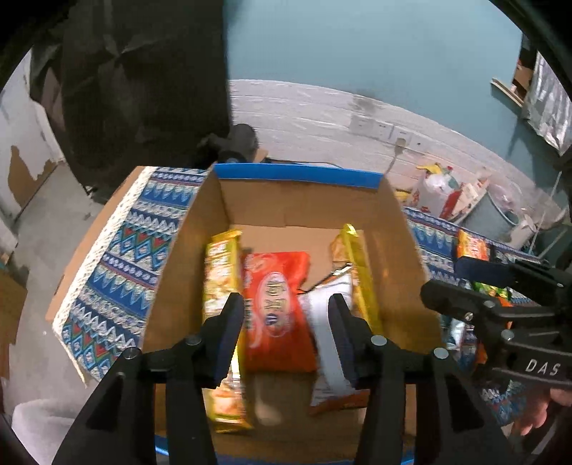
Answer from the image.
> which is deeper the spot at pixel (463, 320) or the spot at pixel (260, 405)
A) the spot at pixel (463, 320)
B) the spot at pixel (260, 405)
B) the spot at pixel (260, 405)
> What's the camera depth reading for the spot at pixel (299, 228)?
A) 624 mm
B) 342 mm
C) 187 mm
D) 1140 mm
B) 342 mm
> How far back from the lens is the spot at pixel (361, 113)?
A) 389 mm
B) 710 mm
B) 710 mm
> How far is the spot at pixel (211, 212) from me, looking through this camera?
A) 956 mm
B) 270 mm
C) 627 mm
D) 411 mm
B) 270 mm
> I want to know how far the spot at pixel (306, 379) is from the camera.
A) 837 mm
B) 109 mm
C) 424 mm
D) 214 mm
D) 214 mm
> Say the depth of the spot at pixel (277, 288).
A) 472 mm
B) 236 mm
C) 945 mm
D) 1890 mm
B) 236 mm
